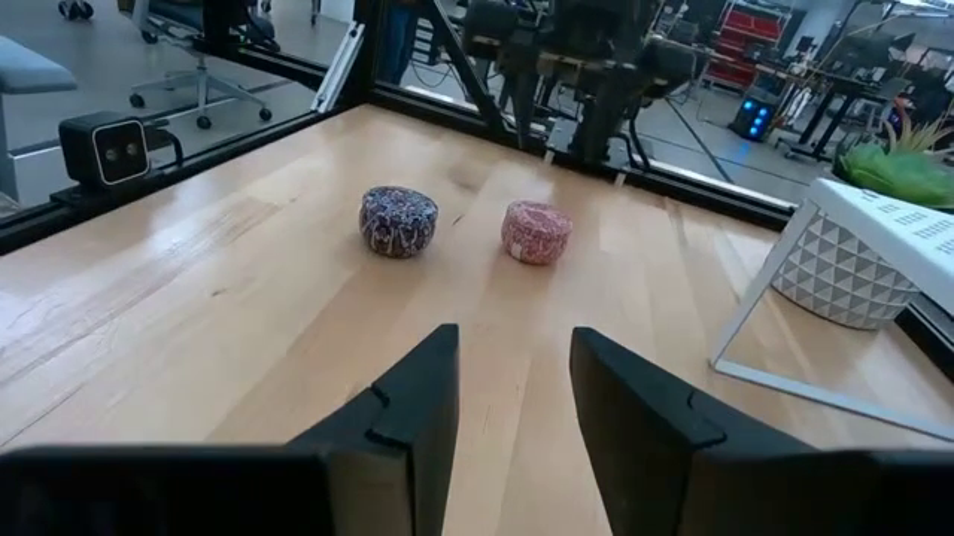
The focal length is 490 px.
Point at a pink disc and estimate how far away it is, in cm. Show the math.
Location: (538, 225)
Opposite edges: (504, 223), (565, 243)
Size in the image = √((565 − 504)² + (243 − 223)²) = 64 px
Actual size ≈ 5.6 cm
Distance from the camera = focal length × actual size / size in the image = 490 × 5.6 / 64 = 42.9 cm
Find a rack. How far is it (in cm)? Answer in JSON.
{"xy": [753, 23], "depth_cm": 377.4}
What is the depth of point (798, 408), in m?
0.350
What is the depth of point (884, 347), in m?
0.461
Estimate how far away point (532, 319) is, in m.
0.364
